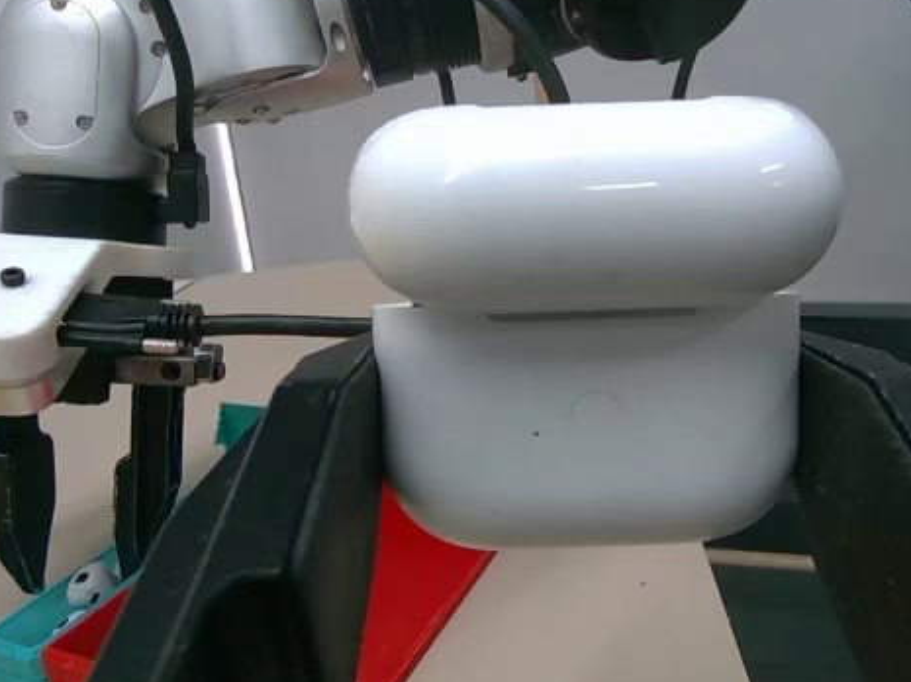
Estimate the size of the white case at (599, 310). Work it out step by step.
True span: about 4.8 cm
Endpoints: (591, 104), (609, 543)
Span in pixels = sqrt((609 - 591)^2 + (543 - 104)^2) = 439 px
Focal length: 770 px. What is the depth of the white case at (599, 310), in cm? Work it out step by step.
Depth = focal length * true span / span in pixels = 770 * 4.8 / 439 = 8.4 cm
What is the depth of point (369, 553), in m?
0.083
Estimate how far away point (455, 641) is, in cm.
22.8
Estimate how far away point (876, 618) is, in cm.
7.0
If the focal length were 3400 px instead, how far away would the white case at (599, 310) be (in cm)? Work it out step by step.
Depth = focal length * true span / span in pixels = 3400 * 4.8 / 439 = 37.2 cm
